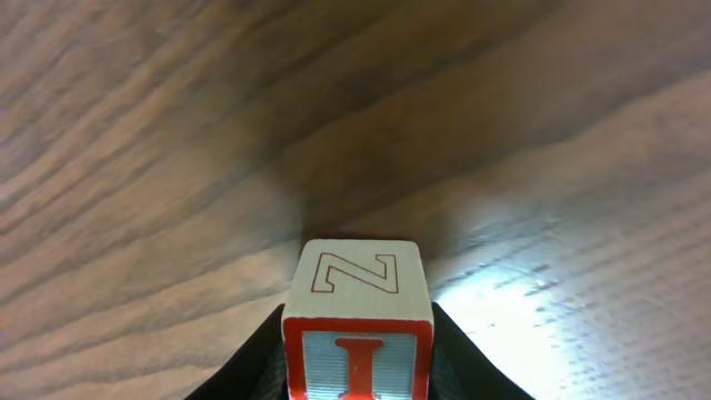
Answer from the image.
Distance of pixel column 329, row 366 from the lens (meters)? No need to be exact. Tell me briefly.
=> Somewhere near 0.07 metres.
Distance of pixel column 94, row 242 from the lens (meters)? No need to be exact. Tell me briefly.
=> Somewhere near 0.12 metres.
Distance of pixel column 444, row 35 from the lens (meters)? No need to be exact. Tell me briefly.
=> Somewhere near 0.08 metres.
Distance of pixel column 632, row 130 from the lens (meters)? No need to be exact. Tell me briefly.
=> Somewhere near 0.08 metres.
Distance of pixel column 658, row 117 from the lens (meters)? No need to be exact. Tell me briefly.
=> Somewhere near 0.08 metres.
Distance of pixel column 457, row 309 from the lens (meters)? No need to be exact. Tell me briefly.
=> Somewhere near 0.10 metres.
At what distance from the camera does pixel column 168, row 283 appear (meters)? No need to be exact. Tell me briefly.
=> 0.12 metres, roughly.
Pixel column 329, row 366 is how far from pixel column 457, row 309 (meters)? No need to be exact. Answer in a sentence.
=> It's about 0.05 metres.
